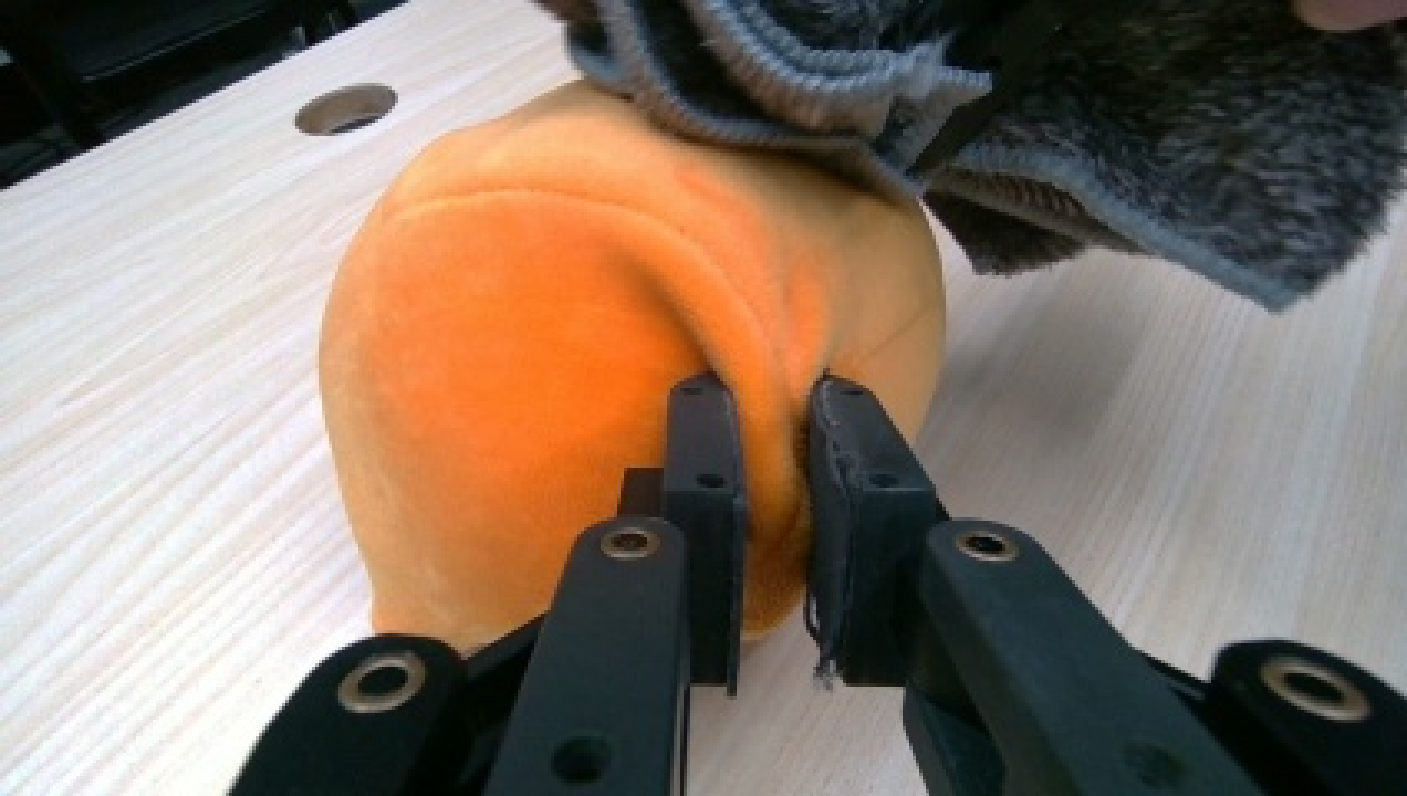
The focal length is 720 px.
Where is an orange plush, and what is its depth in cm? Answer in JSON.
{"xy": [592, 257], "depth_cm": 9.7}
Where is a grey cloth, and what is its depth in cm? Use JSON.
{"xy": [1192, 144], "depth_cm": 11.9}
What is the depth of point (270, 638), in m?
0.176
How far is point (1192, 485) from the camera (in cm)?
18.6
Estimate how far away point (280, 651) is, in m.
0.174
